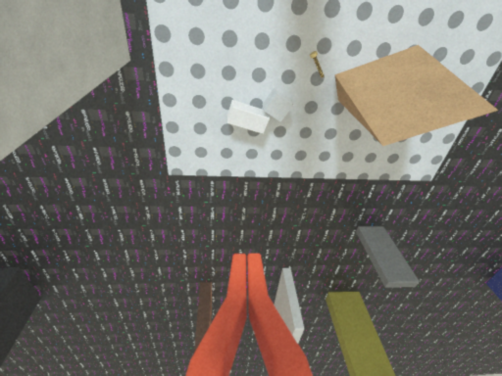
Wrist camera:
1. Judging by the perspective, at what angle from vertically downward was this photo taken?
around 37 deg
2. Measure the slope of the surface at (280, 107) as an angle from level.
around 0 deg
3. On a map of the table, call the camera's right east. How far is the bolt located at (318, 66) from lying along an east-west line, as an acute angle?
around 59 deg
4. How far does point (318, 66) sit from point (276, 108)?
around 86 millimeters
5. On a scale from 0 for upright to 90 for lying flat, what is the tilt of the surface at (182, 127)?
around 90 deg
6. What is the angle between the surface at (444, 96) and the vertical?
around 15 deg
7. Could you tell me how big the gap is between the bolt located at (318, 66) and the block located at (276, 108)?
around 55 millimeters
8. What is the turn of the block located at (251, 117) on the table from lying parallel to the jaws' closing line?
around 20 deg
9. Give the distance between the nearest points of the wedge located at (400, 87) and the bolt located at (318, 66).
around 18 millimeters
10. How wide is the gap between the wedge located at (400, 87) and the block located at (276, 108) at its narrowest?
around 75 millimeters
